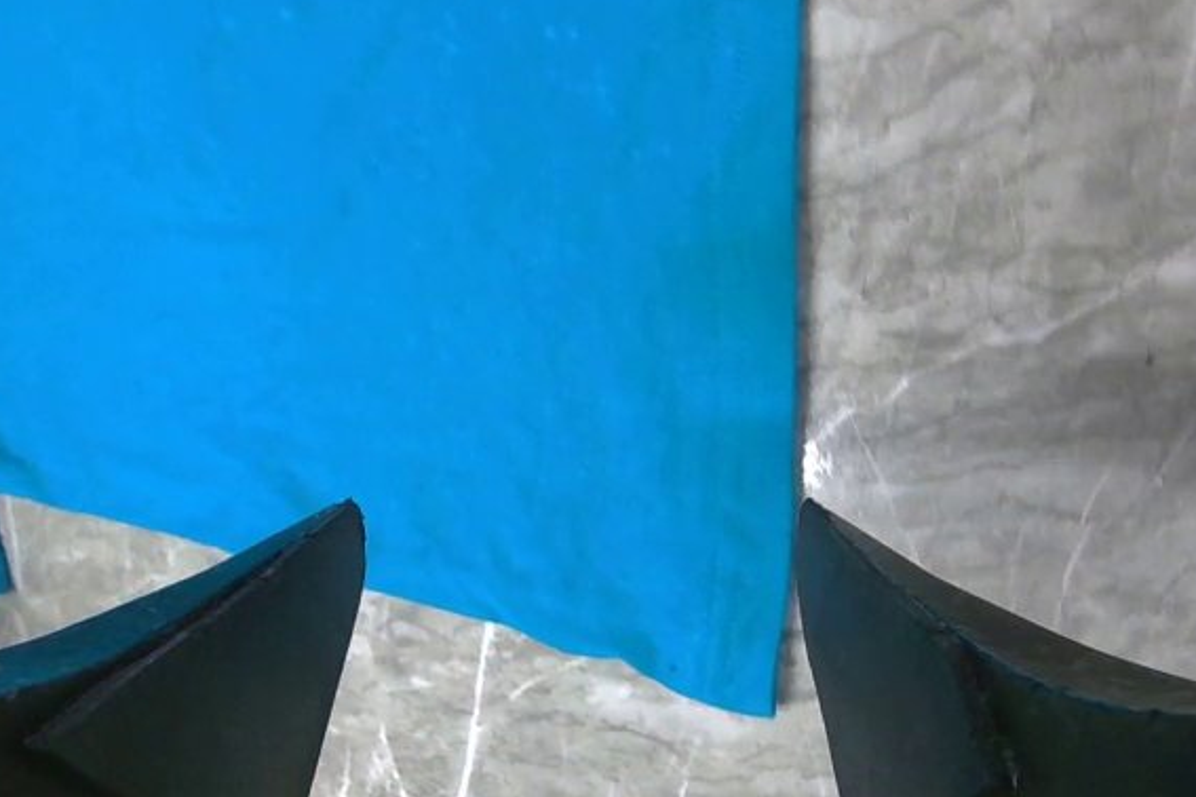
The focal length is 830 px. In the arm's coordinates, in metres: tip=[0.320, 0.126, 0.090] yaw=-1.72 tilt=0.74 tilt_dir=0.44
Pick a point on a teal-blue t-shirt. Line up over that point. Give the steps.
Teal-blue t-shirt: pixel (403, 218)
Spot straight below the gripper: (721, 423)
Gap right in the image ≈ -0.098 m
Gap up in the image ≈ 0.049 m
Image right, in the arm's axes = (cos(yaw), sin(yaw)) = (cos(-1.72), sin(-1.72)) = (-0.149, -0.989)
Image up, in the arm's axes = (-sin(yaw), cos(yaw)) = (0.989, -0.149)
Move = gap right · image right + gap up · image up = -0.098 · (-0.149, -0.989) + 0.049 · (0.989, -0.149) = (0.063, 0.090) m
New position = tip + move = (0.320, 0.126) + (0.063, 0.090) = (0.383, 0.216) m
Distance to move = √(0.063² + 0.090²) = 0.110 m
Lined up to begin with (within 0.02 m)? 0.110 ≥ 0.02, so no
